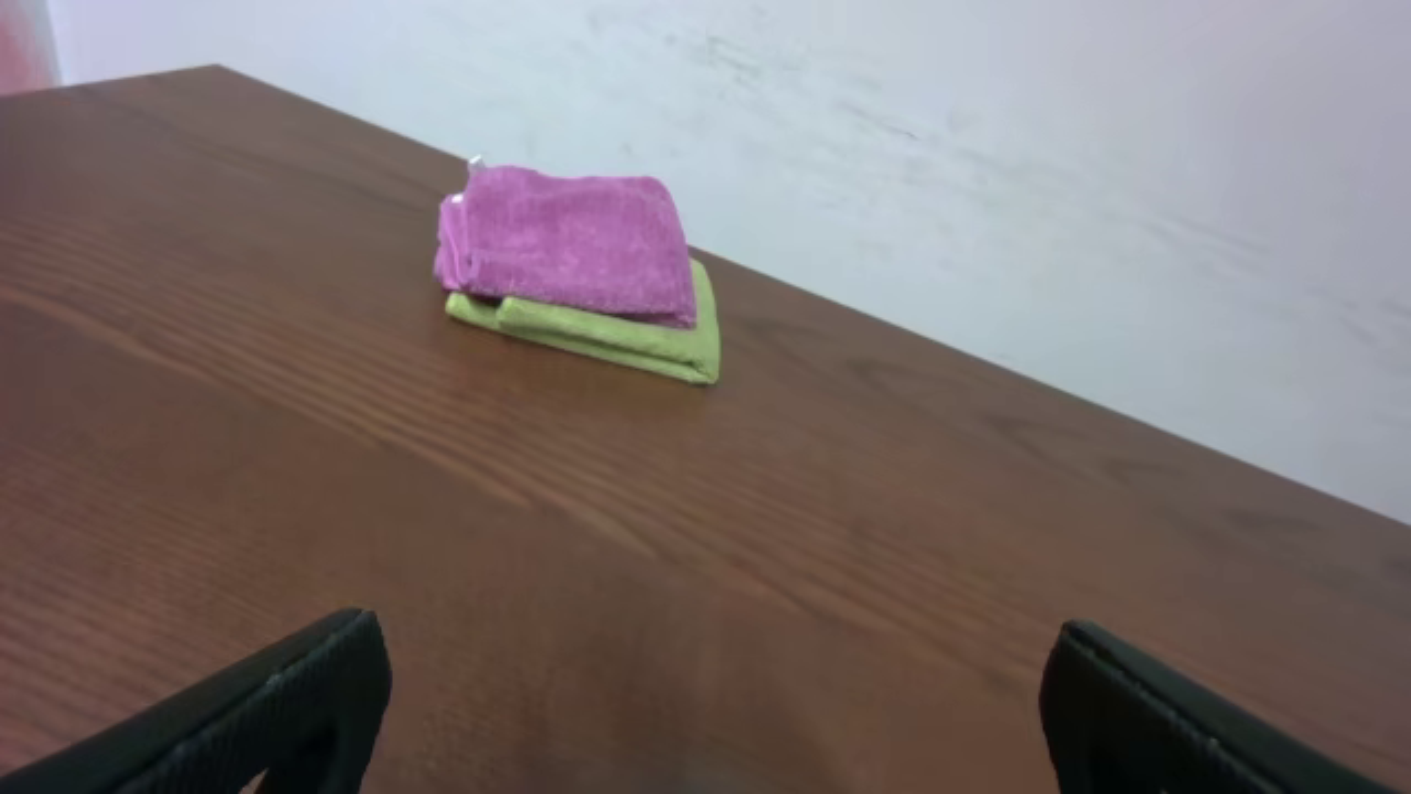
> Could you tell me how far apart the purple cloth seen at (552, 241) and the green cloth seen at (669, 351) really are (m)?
0.101m
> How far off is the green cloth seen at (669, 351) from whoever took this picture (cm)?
43.8cm
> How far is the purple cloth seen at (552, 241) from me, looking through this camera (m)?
0.446m
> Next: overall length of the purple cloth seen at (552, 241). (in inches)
6.1in
